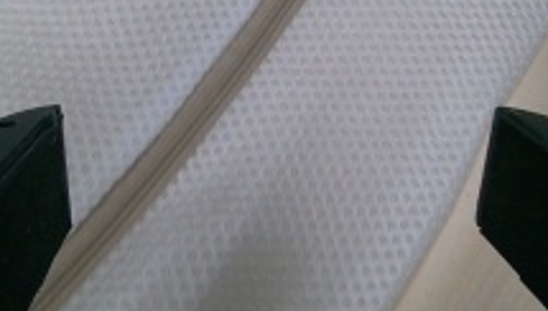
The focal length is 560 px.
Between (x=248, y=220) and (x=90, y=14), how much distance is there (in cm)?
8.3

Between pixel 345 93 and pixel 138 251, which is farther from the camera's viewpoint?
pixel 345 93

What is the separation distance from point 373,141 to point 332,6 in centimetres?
4.9

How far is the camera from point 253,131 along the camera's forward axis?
0.573 feet

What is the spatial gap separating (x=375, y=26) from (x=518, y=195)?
107mm

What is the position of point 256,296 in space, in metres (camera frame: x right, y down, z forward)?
(-0.005, 0.041, 0.163)

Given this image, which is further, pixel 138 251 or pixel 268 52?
pixel 268 52

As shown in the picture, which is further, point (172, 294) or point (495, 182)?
point (172, 294)

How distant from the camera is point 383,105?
0.18 metres

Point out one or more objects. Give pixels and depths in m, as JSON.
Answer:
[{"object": "zipper", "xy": [248, 72], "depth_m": 0.179}]

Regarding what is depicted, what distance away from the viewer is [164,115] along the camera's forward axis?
0.17 metres

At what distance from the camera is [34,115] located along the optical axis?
96 mm

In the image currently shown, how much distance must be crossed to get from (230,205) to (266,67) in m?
0.05

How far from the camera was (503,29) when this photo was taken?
0.20m

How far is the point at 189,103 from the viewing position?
173mm

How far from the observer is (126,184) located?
16.4cm

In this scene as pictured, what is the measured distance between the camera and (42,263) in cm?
9.3

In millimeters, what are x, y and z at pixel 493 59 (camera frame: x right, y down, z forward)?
(75, -33, 195)
